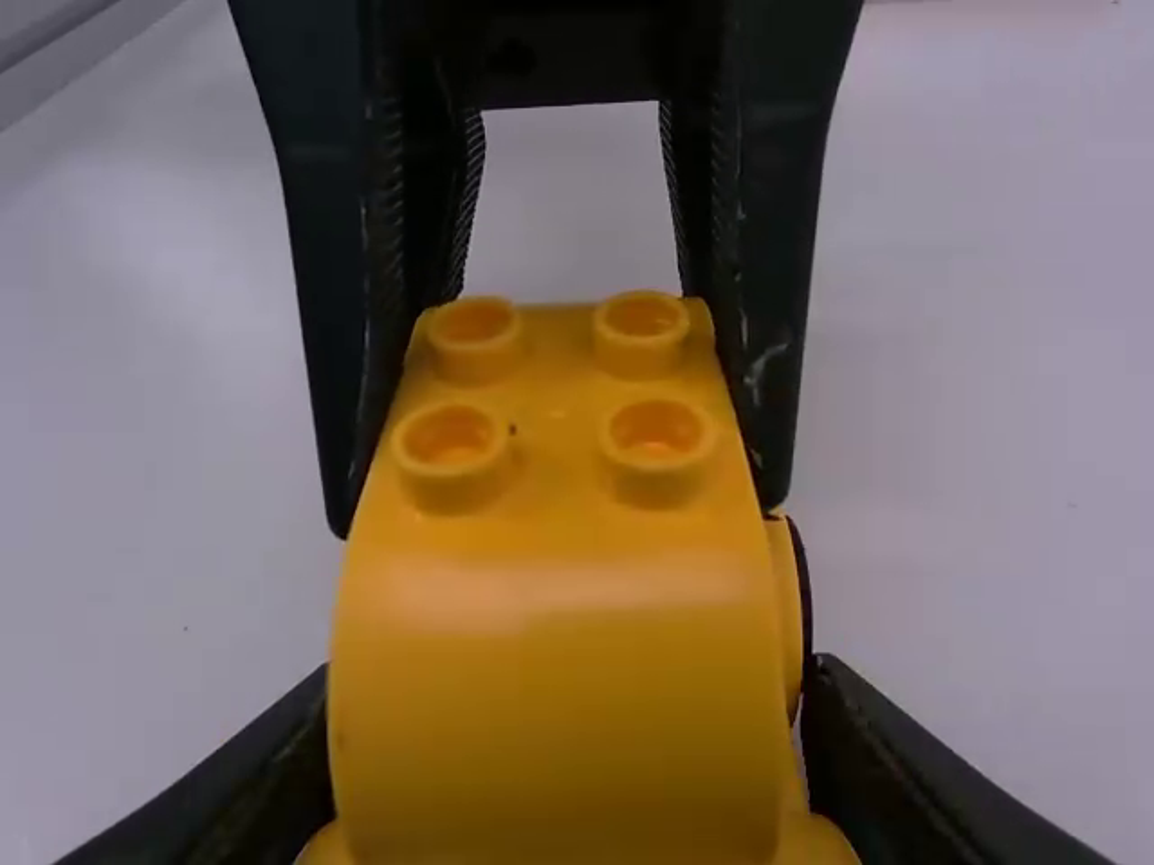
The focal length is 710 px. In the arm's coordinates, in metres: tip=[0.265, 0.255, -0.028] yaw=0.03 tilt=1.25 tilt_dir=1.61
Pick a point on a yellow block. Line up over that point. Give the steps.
Yellow block: at (567, 667)
Going straight down, the gripper lands at: (584, 699)
Offset right in the image: about -0.001 m
Offset up in the image: about -0.017 m, ignoring height (the point only appears above the landing spot because of the viewpoint)
Image right, in the arm's axes = (cos(yaw), sin(yaw)) = (cos(0.03), sin(0.03)) = (1.000, 0.030)
Image up, in the arm's axes = (-sin(yaw), cos(yaw)) = (-0.030, 1.000)
Move = offset right * image right + offset up * image up = -0.001 * (1.000, 0.030) + (-0.017) * (-0.030, 1.000) = (0.000, -0.017) m
New position = tip + move = (0.265, 0.255) + (0.000, -0.017) = (0.265, 0.238) m
Distance to move = sqrt(0.000^2 + (-0.017)^2) = 0.017 m
Lined up to begin with (within 0.02 m)? 0.017 < 0.02, so yes
